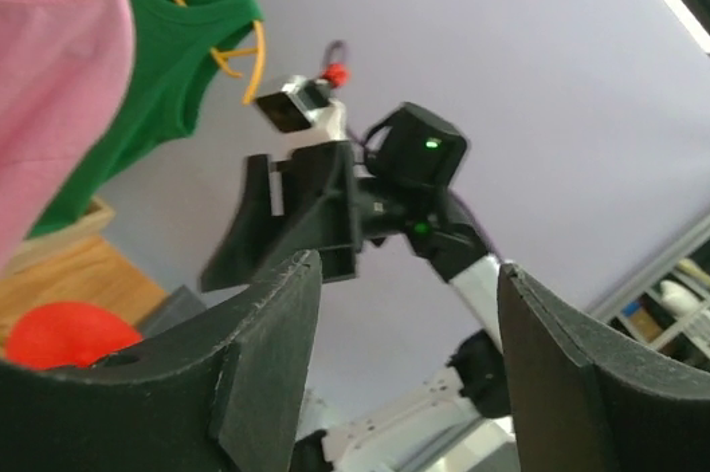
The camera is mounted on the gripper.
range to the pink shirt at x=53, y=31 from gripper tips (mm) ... 354
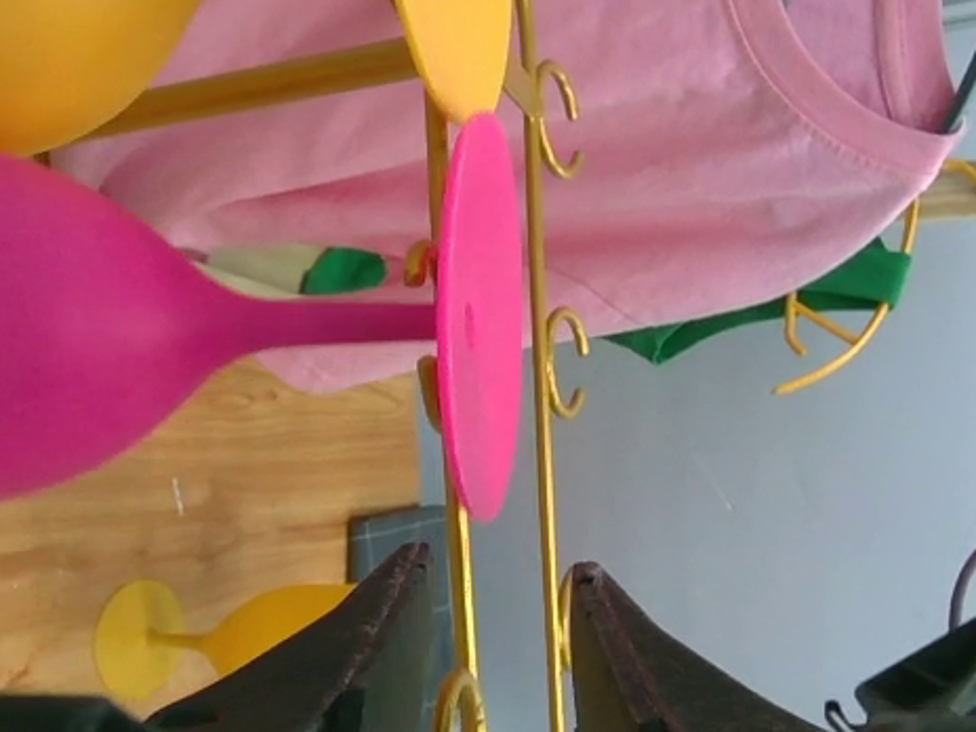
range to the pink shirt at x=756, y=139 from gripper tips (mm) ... 277
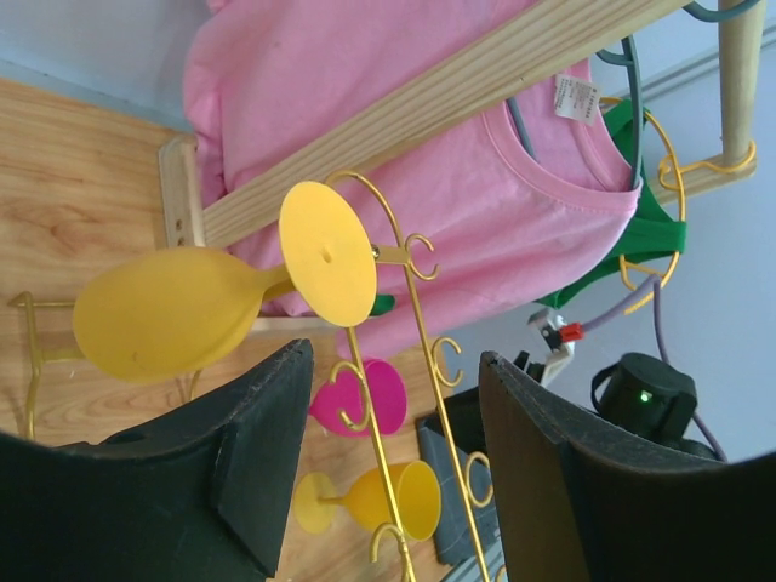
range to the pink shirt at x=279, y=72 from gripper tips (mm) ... 369
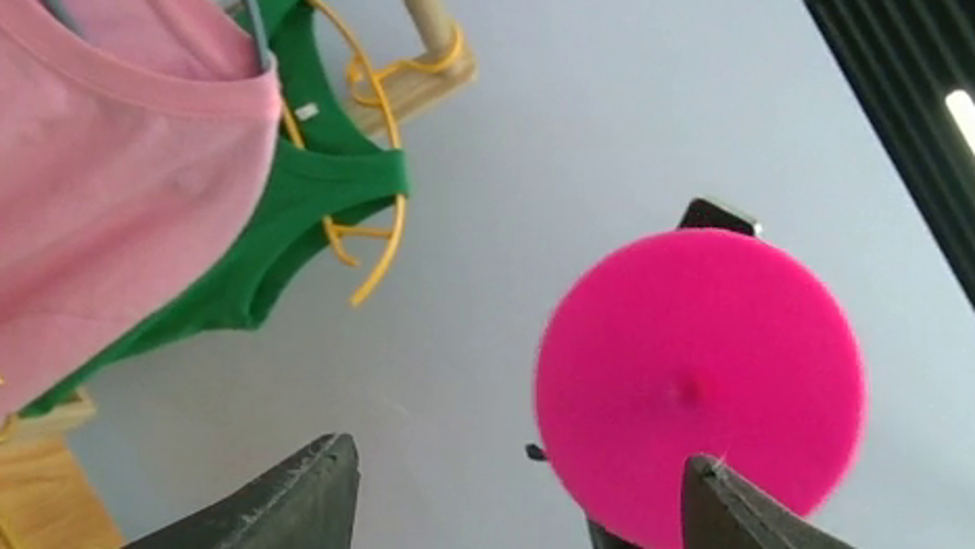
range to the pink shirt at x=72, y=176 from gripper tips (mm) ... 354
